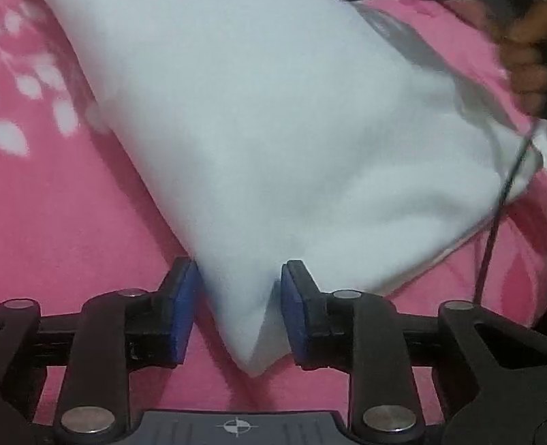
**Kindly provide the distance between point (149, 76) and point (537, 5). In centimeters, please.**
About 22.1 centimetres apart.

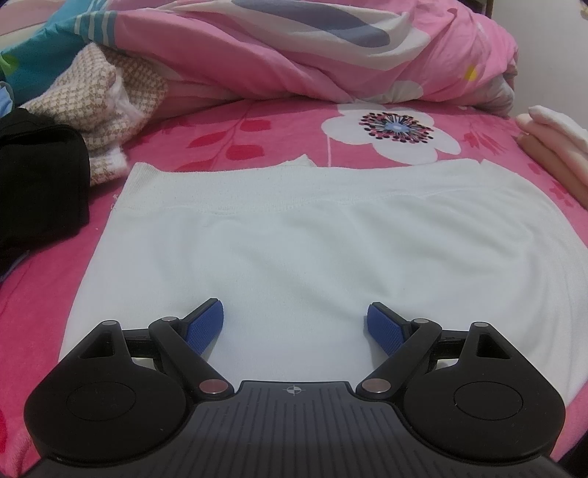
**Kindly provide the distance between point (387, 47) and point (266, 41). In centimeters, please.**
About 20.5 centimetres apart.

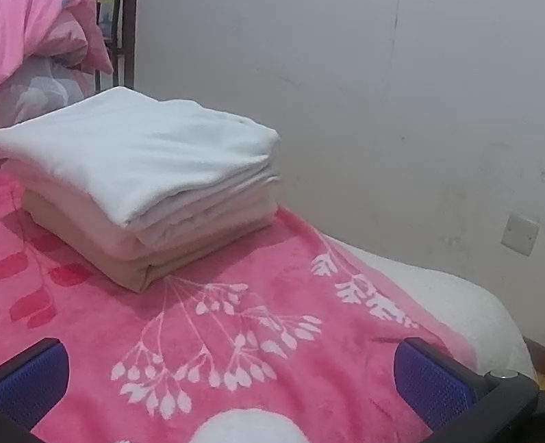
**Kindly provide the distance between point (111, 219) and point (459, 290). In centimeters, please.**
About 37.4 centimetres apart.

